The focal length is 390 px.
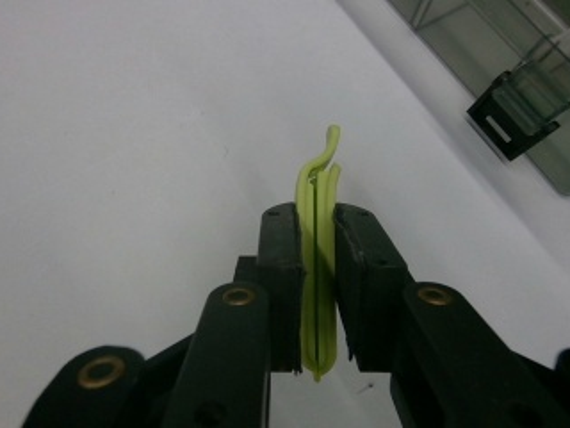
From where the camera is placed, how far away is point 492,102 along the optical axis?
14.6cm

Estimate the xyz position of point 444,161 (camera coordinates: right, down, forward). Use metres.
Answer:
(0.063, -0.021, 0.154)

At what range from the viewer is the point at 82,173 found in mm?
146

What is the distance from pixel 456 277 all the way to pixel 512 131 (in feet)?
0.191

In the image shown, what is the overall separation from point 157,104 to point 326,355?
120 mm

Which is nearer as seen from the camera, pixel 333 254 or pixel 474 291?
pixel 333 254

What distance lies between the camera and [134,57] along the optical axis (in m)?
0.162

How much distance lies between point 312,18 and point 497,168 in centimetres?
10.2

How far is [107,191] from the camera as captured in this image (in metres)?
0.144

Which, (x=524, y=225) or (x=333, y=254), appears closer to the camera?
(x=333, y=254)

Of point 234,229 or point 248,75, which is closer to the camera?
point 234,229

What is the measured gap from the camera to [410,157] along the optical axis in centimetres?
15.4

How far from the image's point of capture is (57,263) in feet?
0.444

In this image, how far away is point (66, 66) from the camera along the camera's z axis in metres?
0.159

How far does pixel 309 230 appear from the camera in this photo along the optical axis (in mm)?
88

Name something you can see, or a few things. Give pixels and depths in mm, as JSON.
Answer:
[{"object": "thin yellow-green clip", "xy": [316, 268], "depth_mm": 88}]

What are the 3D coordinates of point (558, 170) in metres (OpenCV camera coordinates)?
(0.103, -0.016, 0.145)

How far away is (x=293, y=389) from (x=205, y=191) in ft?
0.249
